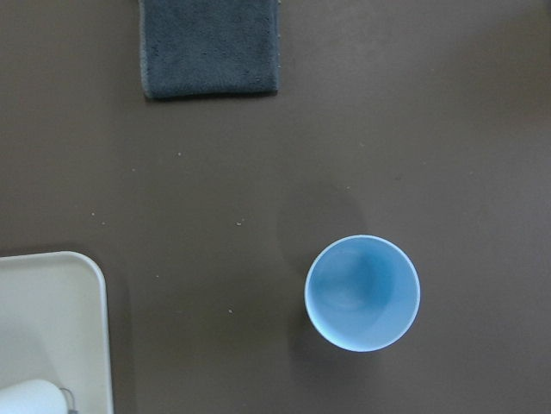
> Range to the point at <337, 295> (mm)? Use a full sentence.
From where the picture was taken, the point at <337, 295> is about 347mm away.
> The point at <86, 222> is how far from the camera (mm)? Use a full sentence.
Judging by eye, the point at <86, 222> is 364mm from the camera.
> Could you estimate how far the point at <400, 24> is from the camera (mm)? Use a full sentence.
The distance between the camera and the point at <400, 24> comes out to 361mm.
